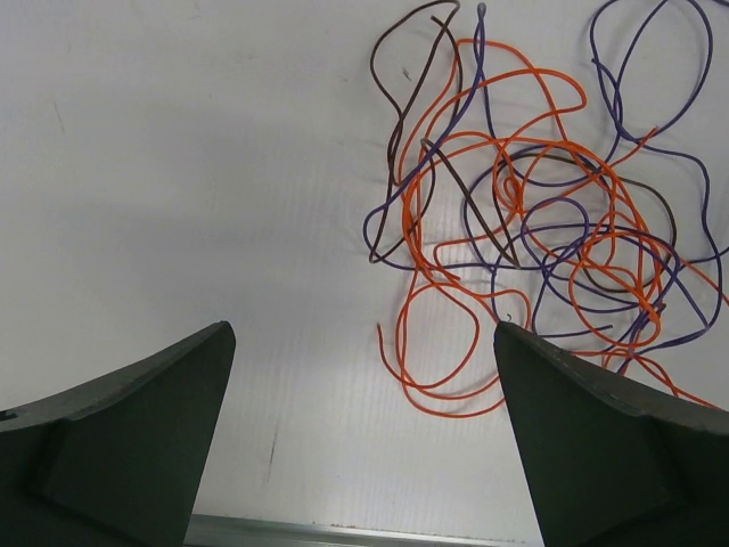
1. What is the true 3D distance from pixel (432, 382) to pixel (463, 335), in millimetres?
33 millimeters.
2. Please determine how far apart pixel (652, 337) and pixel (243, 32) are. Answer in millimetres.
294 millimeters.
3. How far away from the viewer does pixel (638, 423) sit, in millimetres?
71 millimeters.
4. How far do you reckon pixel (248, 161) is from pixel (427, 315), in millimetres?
132 millimeters.
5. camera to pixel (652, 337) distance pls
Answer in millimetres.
272 millimeters.
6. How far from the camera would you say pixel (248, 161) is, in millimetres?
241 millimeters.
